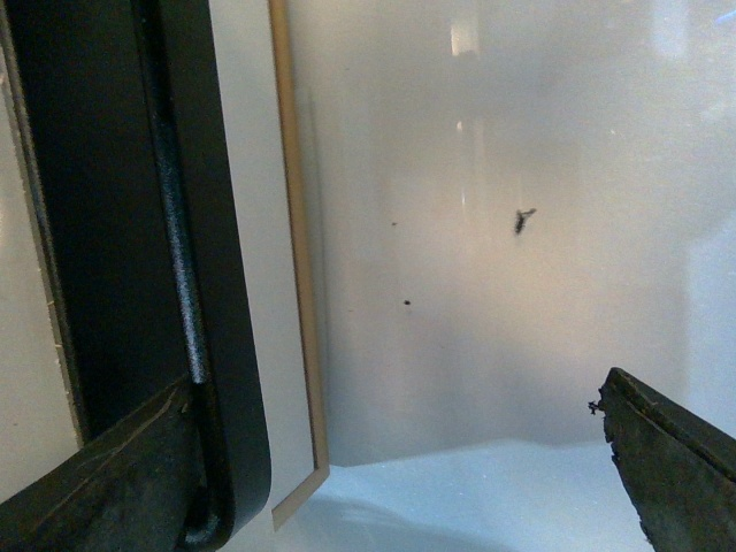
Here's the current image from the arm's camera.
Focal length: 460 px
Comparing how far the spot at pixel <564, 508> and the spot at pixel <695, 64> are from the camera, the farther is the spot at pixel <564, 508>.
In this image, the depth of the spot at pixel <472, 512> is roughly 25.8 cm.
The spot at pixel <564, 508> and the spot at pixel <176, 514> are 21.3 cm apart.
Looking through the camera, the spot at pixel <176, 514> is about 8.4 cm away.
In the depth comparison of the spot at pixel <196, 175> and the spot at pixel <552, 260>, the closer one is the spot at pixel <196, 175>.
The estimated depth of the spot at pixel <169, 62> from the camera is 8.1 cm.
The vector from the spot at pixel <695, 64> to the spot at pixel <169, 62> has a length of 19.4 cm.
